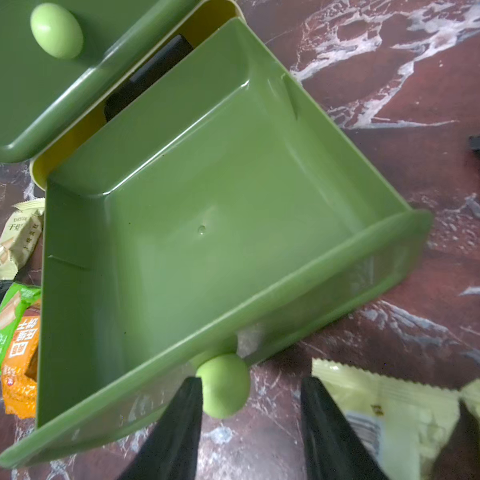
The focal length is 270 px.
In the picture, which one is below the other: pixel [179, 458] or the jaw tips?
Pixel [179, 458].
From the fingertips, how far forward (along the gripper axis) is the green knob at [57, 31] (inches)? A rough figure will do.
~4 inches.
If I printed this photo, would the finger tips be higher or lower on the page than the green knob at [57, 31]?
Lower.
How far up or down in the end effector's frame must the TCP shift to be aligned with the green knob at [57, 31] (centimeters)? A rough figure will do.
Up by 12 centimeters.
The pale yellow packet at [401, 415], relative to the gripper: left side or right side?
Right.
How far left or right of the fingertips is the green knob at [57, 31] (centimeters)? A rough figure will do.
Left by 11 centimeters.
